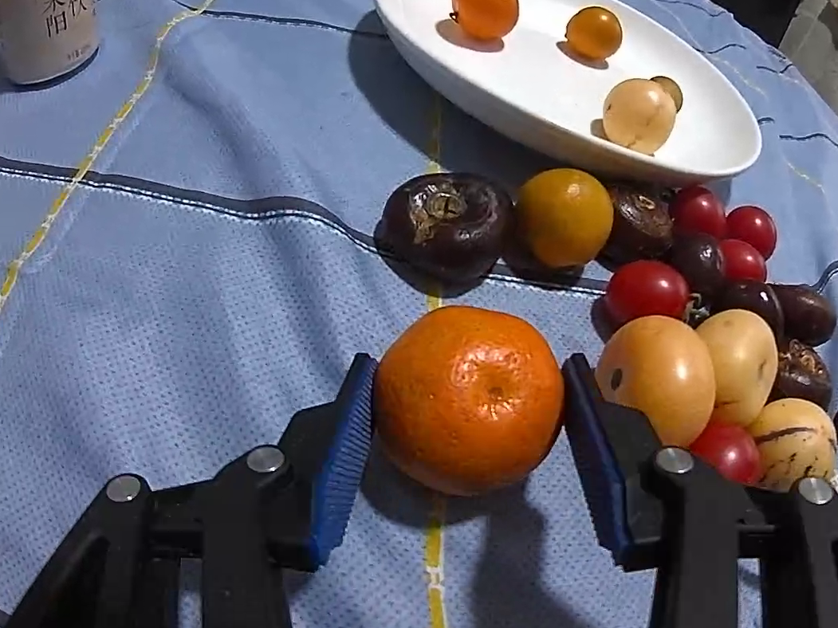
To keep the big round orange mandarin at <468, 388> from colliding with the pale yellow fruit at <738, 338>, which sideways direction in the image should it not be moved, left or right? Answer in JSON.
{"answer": "right"}
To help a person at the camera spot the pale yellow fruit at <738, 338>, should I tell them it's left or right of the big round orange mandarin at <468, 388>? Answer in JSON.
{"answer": "right"}
